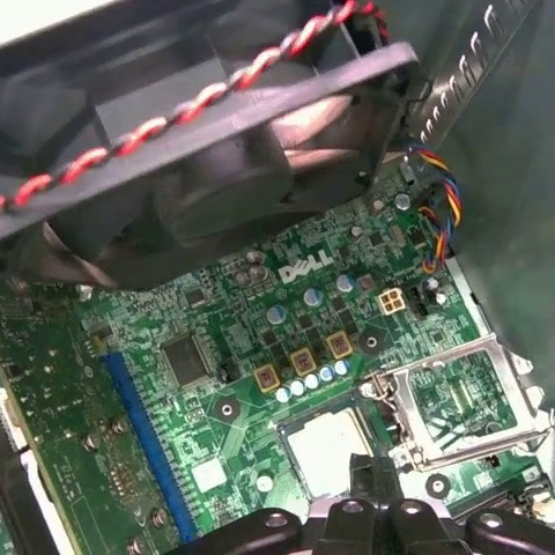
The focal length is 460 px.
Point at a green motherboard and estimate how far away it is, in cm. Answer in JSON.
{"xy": [245, 355], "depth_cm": 21.8}
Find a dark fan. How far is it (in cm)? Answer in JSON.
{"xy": [268, 162], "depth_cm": 11.5}
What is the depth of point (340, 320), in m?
0.222
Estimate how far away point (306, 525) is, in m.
0.105
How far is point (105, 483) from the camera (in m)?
0.164
